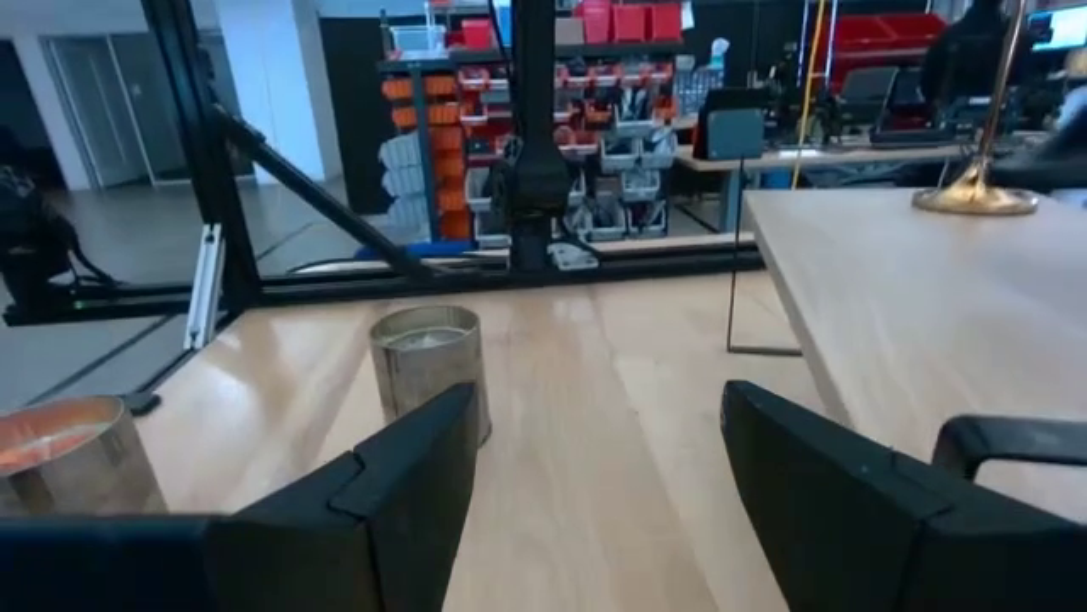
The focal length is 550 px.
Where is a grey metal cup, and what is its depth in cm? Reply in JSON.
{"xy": [425, 339], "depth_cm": 38.2}
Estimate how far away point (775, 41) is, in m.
3.416
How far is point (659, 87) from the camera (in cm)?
209.0
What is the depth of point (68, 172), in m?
4.309
